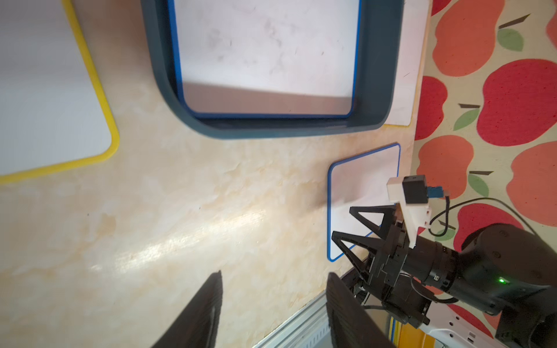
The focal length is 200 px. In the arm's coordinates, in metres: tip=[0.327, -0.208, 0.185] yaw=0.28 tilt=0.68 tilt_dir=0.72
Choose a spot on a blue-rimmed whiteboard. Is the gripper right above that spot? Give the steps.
Blue-rimmed whiteboard: pixel (265, 45)
Going straight down, the gripper lands at: (190, 192)
Offset right in the image ≈ 0.094 m
Offset up in the image ≈ 0.161 m
Image right, in the arm's axes = (cos(yaw), sin(yaw)) = (cos(0.28), sin(0.28)) = (0.961, 0.276)
Image up, in the arm's axes = (-sin(yaw), cos(yaw)) = (-0.276, 0.961)
Move = offset right × image right + offset up × image up = 0.094 × (0.961, 0.276) + 0.161 × (-0.276, 0.961) = (0.046, 0.181) m
Target = tip + move = (0.327, -0.208) + (0.046, 0.181) = (0.373, -0.027) m
Length of the move = √(0.046² + 0.181²) = 0.187 m
Lined up (within 0.02 m)? 0.187 ≥ 0.02, so no
